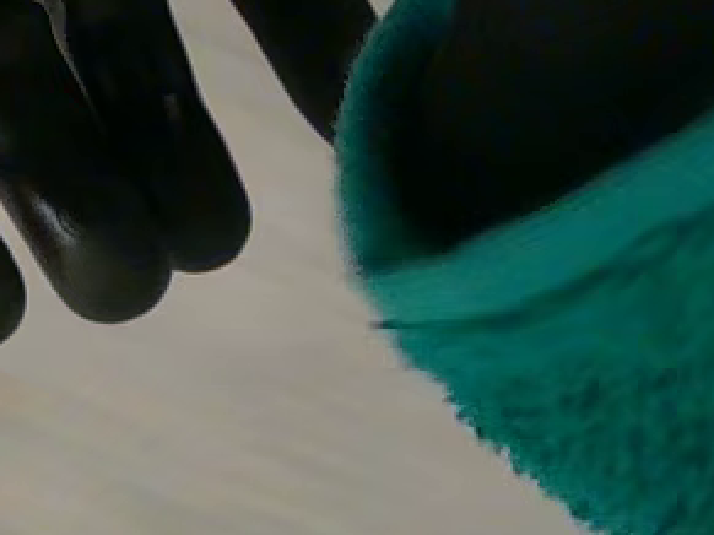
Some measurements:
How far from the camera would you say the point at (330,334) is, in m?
That's 0.565 m.
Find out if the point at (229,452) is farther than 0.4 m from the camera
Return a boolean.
true
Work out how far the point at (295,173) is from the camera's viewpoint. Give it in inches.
Approximately 22.5 in.
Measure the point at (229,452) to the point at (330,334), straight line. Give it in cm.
Looks like 9.0 cm.
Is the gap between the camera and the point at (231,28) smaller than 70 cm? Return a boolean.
true
